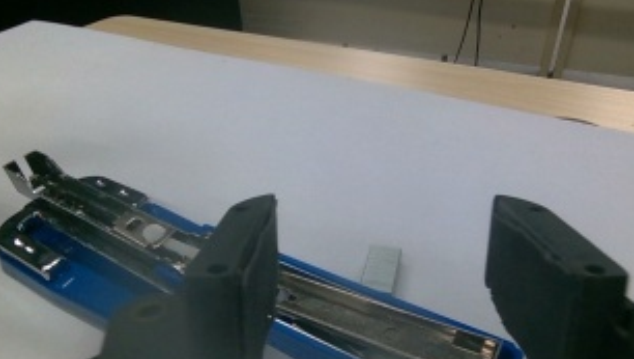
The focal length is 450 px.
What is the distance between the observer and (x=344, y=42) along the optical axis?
1.55m

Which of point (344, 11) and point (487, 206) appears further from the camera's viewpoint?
point (344, 11)

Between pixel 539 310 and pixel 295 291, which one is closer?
pixel 539 310

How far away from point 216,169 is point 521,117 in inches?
7.07

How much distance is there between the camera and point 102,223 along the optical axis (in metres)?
0.17

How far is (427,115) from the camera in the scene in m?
0.28

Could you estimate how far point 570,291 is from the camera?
0.07 meters

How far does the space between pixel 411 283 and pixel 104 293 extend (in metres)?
0.12

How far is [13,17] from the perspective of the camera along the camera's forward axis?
0.81 metres

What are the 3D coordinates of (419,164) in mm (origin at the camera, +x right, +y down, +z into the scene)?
(54, -8, 235)

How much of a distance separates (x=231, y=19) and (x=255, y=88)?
103.9 cm

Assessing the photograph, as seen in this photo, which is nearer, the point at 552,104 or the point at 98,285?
the point at 98,285

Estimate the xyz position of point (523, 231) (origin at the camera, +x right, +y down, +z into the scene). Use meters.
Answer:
(0.039, 0.010, 0.083)

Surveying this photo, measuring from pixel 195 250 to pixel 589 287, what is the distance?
0.12m

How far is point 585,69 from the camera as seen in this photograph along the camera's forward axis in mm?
1248

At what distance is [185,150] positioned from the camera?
26.9 cm

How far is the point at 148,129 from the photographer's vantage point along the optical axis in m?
0.29

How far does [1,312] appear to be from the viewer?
0.18 metres

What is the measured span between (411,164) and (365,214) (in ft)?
0.15

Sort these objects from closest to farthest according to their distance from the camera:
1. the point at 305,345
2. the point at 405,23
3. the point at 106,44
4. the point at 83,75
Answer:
the point at 305,345, the point at 83,75, the point at 106,44, the point at 405,23

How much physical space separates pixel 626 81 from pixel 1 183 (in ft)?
4.66

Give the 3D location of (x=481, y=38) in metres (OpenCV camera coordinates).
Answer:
(0.491, -0.418, 1.329)

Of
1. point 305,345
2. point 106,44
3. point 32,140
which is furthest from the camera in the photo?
point 106,44
